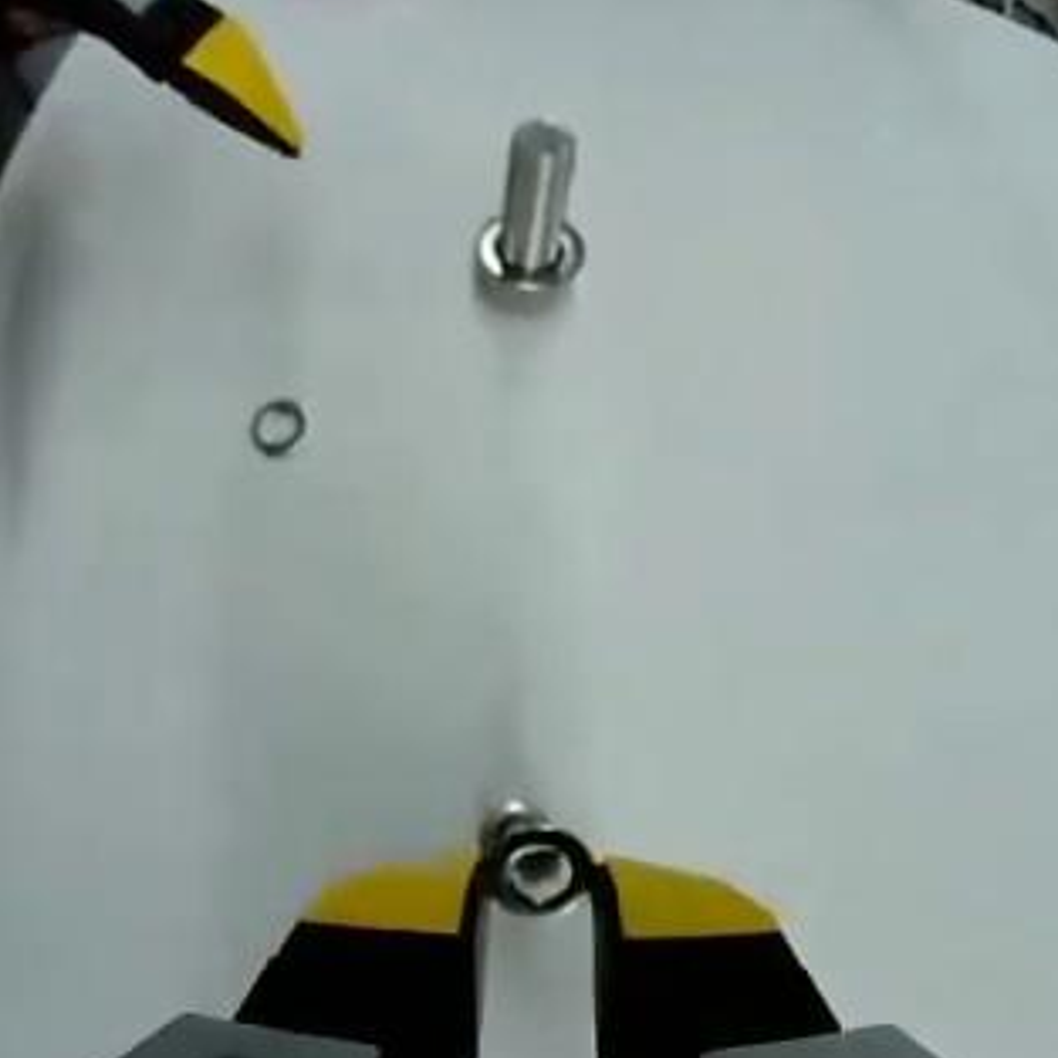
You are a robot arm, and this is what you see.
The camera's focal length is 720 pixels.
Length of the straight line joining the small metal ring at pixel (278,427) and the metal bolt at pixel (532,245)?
9.7 cm

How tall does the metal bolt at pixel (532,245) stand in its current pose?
6.6 cm

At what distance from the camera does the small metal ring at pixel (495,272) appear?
21.9 cm

